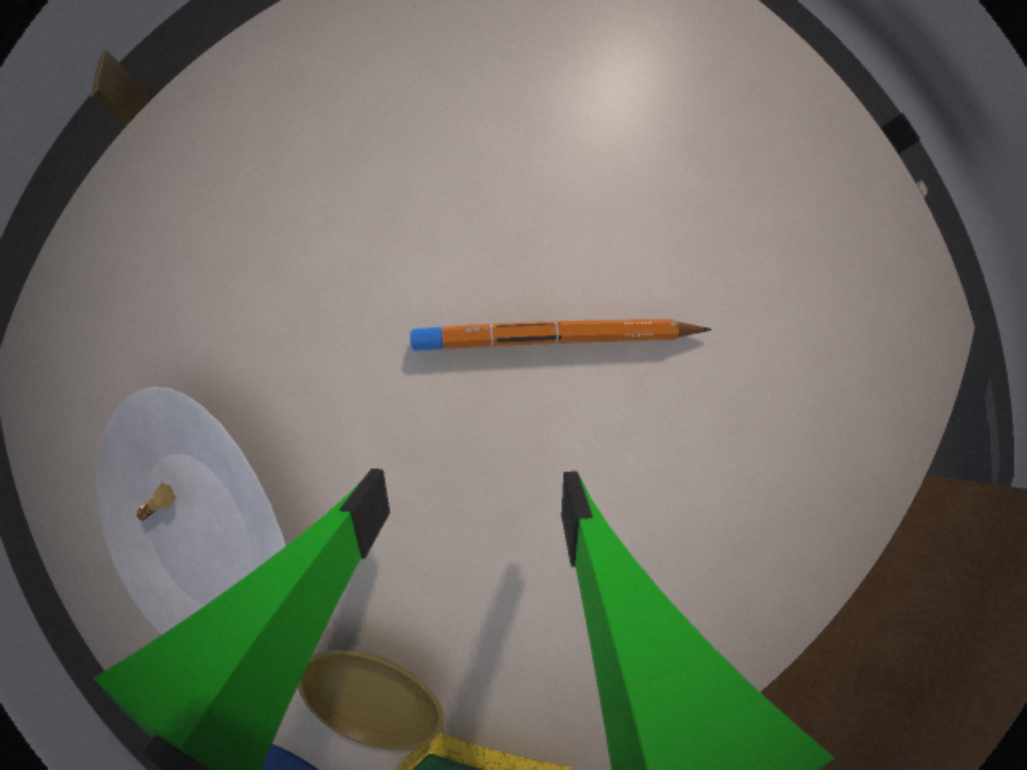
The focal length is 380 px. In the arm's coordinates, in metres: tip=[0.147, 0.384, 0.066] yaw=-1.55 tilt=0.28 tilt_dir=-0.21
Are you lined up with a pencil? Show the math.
Pencil: at (549, 332)
Going straight down, the gripper lands at: (475, 477)
Gap right in the image ≈ 0.033 m
Gap up in the image ≈ 0.064 m
Image right, in the arm's axes = (cos(yaw), sin(yaw)) = (cos(-1.55), sin(-1.55)) = (0.021, -1.000)
Image up, in the arm's axes = (-sin(yaw), cos(yaw)) = (1.000, 0.021)
Move = gap right · image right + gap up · image up = 0.033 · (0.021, -1.000) + 0.064 · (1.000, 0.021) = (0.065, -0.032) m
Goal = tip + move = (0.147, 0.384) + (0.065, -0.032) = (0.212, 0.352) m
Distance to move = √(0.065² + (-0.032)²) = 0.072 m
Lined up (within 0.02 m)? 0.072 ≥ 0.02, so no
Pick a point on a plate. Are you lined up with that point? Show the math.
Plate: at (201, 515)
Going straight down, the gripper lands at: (475, 477)
Gap right in the image ≈ -0.161 m
Gap up in the image ≈ -0.032 m
Image right, in the arm's axes = (cos(yaw), sin(yaw)) = (cos(-1.55), sin(-1.55)) = (0.021, -1.000)
Image up, in the arm's axes = (-sin(yaw), cos(yaw)) = (1.000, 0.021)
Move = gap right · image right + gap up · image up = -0.161 · (0.021, -1.000) + (-0.032) · (1.000, 0.021) = (-0.035, 0.160) m
Goal = tip + move = (0.147, 0.384) + (-0.035, 0.160) = (0.112, 0.544) m
Distance to move = √((-0.035)² + 0.160²) = 0.164 m
Lined up (within 0.02 m)? 0.164 ≥ 0.02, so no
